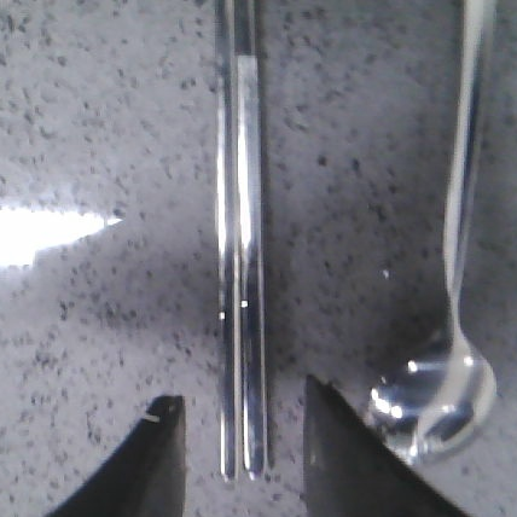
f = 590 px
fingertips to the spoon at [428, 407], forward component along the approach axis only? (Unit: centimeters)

Around 5.5 cm forward.

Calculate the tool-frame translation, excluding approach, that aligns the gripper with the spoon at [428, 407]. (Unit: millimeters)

Shift 53 mm right and 28 mm down.

